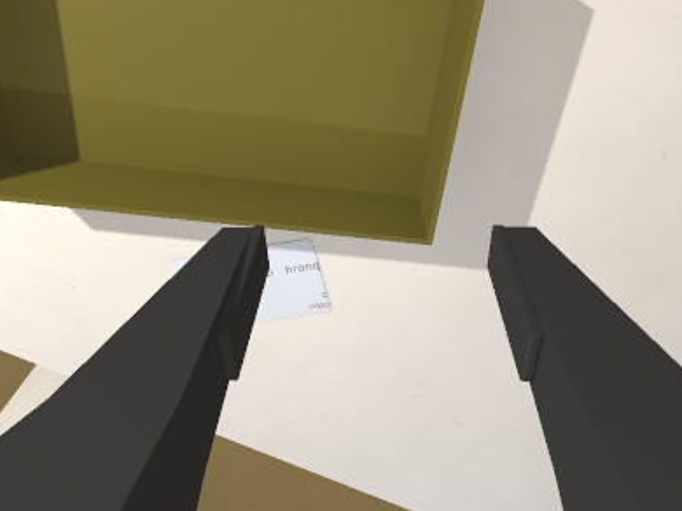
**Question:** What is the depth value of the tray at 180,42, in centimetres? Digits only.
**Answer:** 23.5

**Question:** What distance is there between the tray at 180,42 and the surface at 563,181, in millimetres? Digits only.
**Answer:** 208

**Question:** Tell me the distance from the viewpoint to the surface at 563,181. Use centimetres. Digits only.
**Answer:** 26.9

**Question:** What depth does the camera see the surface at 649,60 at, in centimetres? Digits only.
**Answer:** 23.0

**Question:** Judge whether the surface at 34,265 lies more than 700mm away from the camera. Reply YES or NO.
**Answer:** NO

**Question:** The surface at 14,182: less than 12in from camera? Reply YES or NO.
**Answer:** YES

